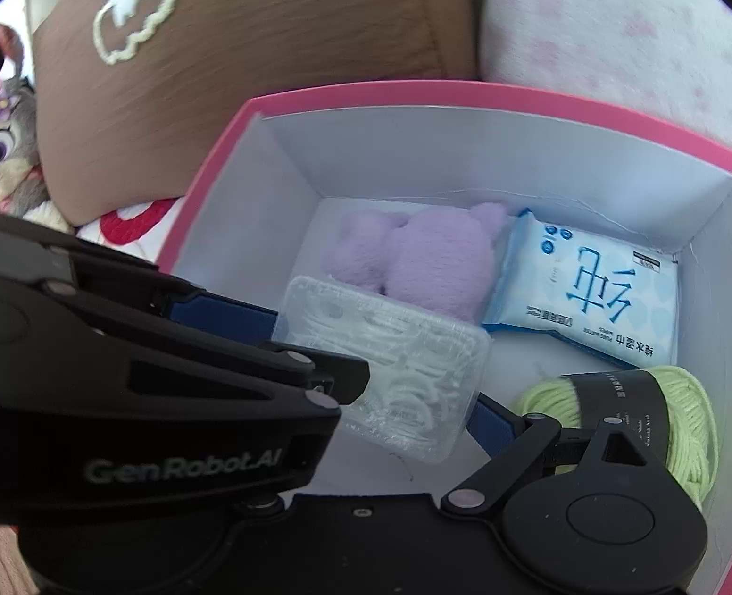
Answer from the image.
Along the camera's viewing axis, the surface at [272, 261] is 0.23 metres out.
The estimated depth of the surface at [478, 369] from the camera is 0.12 metres.
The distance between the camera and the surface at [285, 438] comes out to 0.06 metres.
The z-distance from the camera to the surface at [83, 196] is 0.35 metres.
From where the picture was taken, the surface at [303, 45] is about 0.15 metres away.
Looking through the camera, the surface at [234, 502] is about 0.05 metres away.
